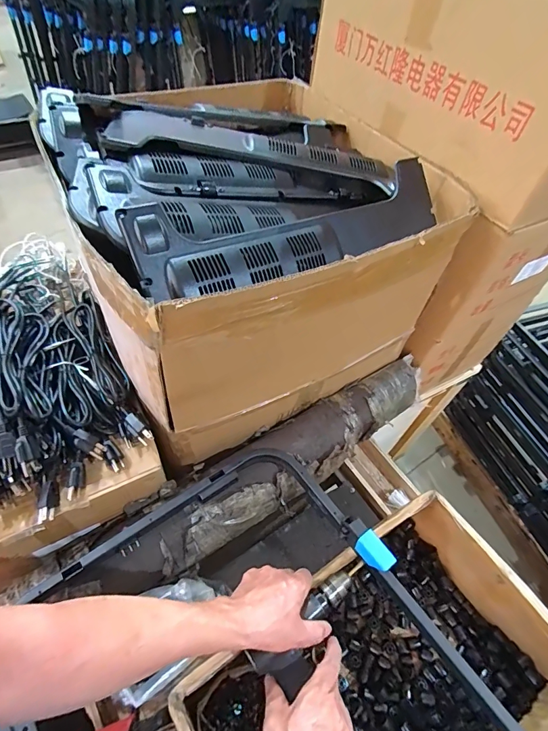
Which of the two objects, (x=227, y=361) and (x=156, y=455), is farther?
(x=156, y=455)

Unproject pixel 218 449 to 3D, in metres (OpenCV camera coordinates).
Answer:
(-0.101, 0.155, 0.702)

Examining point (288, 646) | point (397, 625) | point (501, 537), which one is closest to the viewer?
point (288, 646)

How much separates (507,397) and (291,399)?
3.356 ft

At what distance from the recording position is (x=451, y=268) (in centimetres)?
68.9

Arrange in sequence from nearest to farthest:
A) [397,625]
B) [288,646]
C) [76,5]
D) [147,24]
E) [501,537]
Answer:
[288,646]
[397,625]
[501,537]
[76,5]
[147,24]

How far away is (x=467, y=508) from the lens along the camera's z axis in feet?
5.242

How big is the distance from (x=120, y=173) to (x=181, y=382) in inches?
11.05

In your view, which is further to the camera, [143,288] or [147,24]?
[147,24]

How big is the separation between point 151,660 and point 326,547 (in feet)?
1.505

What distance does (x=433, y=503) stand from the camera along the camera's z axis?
0.688m

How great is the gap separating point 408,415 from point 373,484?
1.543 feet

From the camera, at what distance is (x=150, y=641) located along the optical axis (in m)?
0.382

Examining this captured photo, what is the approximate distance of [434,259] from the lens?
0.617m

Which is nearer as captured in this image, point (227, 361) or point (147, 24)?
point (227, 361)

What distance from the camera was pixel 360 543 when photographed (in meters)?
0.555

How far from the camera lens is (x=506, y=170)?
1.898 ft

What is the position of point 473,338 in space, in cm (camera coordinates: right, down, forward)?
(46.1, -6.2, 91.7)

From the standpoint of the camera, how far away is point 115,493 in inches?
22.50

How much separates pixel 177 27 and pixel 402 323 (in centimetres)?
233.0

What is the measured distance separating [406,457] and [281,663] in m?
1.273

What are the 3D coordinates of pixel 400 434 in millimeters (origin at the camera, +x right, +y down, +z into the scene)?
(444, 245, 1379)

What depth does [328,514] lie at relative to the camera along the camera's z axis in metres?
0.608
